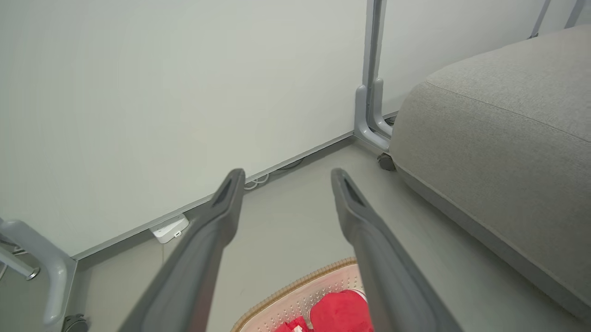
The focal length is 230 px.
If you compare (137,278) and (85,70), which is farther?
(137,278)

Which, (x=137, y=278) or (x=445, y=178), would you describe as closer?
(x=445, y=178)

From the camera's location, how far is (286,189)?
2.471ft

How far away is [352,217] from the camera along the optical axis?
3.09 inches

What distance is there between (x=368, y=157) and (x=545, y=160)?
0.520 m

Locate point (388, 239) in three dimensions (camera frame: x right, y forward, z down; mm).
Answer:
(28, 68, 24)

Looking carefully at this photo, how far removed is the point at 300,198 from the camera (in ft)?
2.347

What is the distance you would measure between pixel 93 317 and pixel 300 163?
70.0 centimetres

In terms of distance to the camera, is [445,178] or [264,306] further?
[445,178]

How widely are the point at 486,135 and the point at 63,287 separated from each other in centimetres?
93.6

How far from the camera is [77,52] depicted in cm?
37.6

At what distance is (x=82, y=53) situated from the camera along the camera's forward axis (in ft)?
1.246

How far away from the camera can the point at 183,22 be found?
0.429 meters

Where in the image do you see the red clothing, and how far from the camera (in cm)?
(339, 311), 34.6 cm

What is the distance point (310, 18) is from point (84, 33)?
1.483 ft

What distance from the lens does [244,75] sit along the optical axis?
0.538 meters

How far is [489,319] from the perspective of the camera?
1.334ft

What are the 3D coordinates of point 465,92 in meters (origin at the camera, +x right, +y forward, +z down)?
(0.325, 0.420, -0.124)
